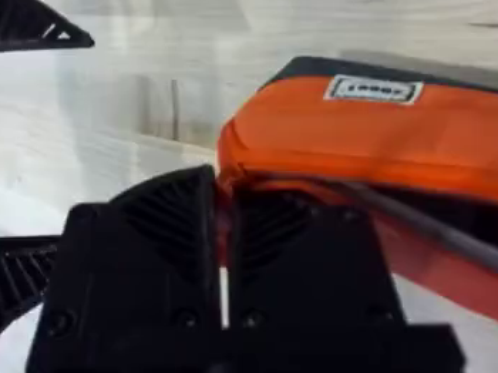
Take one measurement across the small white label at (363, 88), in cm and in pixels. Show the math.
Actual size ≈ 3.8 cm
Opposite edges: (329, 86), (420, 92)
Apparent size = √((420 - 329)² + (92 - 86)²) = 91 px
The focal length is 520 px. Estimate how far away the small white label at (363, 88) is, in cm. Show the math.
Depth = focal length × actual size / apparent size = 520 × 3.8 / 91 = 21.7 cm
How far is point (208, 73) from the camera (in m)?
0.366
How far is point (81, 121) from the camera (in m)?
0.459
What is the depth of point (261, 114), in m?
0.217
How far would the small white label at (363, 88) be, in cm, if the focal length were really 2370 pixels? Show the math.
Depth = focal length × actual size / apparent size = 2370 × 3.8 / 91 = 99.0 cm
